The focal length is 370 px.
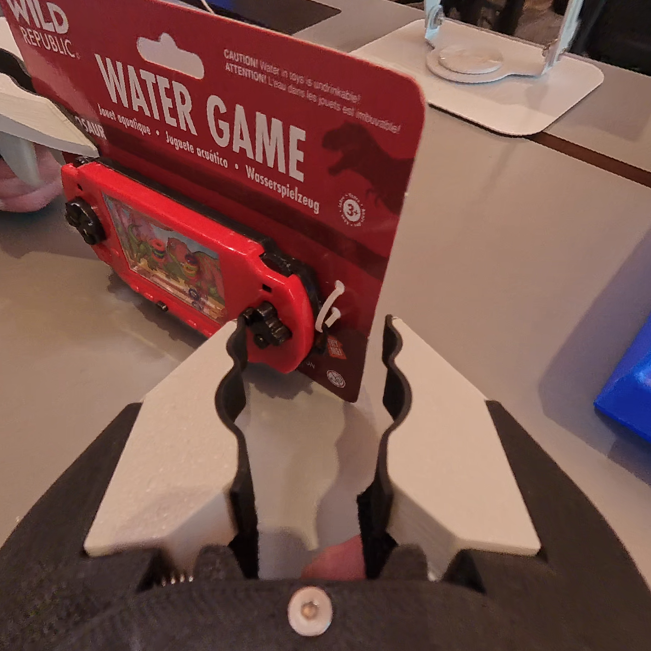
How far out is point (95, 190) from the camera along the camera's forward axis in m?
0.172

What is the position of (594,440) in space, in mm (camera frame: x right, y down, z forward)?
(135, 59, 185)

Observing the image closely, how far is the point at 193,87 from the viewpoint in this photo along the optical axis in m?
0.133

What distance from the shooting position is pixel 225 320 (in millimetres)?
171

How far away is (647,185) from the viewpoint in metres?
0.302

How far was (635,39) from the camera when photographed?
3.468ft

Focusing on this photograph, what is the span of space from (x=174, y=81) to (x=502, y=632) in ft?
0.563

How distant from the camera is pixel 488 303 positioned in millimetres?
237

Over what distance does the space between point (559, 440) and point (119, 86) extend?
0.252 m

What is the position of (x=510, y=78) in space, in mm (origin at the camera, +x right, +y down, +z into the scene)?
(184, -243, 397)

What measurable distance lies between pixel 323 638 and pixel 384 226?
0.103 metres

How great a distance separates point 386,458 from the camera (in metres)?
0.075

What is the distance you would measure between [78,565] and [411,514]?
5.6 centimetres

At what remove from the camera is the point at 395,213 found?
0.370 feet

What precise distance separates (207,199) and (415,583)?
15.5 centimetres

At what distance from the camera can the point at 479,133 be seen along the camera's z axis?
1.145ft

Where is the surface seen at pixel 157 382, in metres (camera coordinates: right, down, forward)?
(-0.096, 0.033, 0.207)
